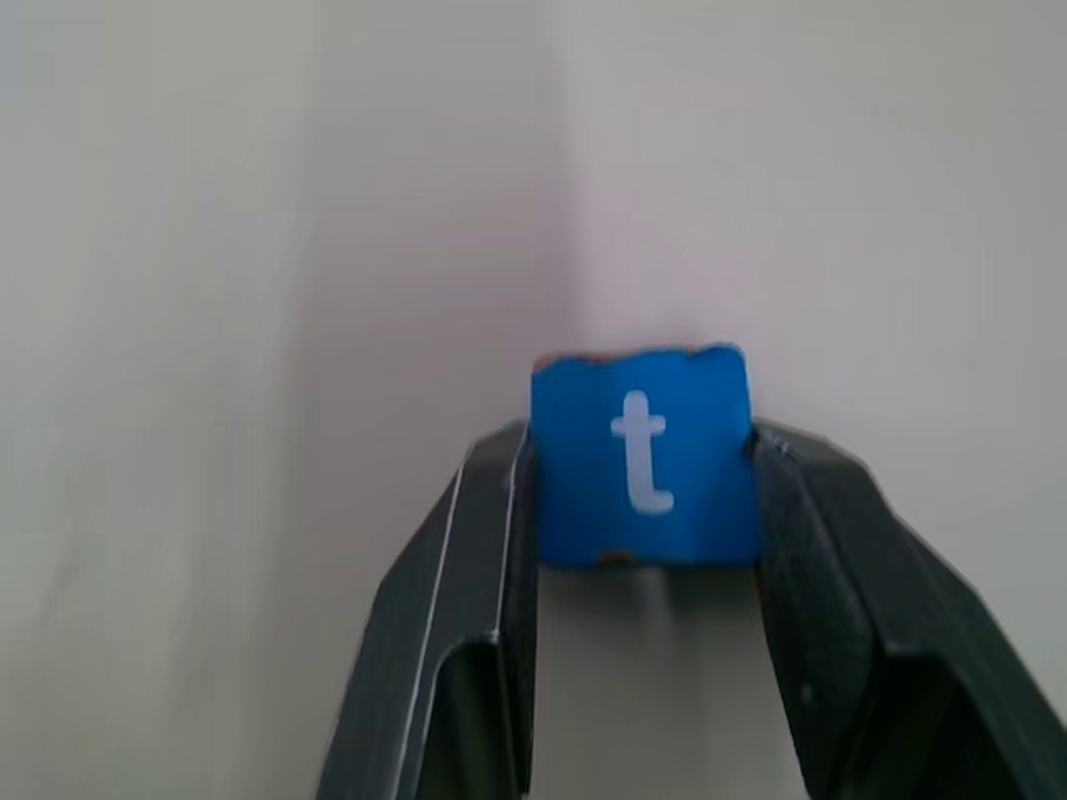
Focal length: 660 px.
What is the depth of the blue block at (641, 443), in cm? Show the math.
Physical span: about 3.0 cm
Opposite edges: (635, 354), (651, 560)
Apparent span = sqrt((651 - 635)^2 + (560 - 354)^2) = 207 px
Distance from the camera = focal length * physical span / apparent span = 660 * 3.0 / 207 = 9.6 cm
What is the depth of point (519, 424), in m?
0.101
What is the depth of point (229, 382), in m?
0.114
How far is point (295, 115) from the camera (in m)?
0.130
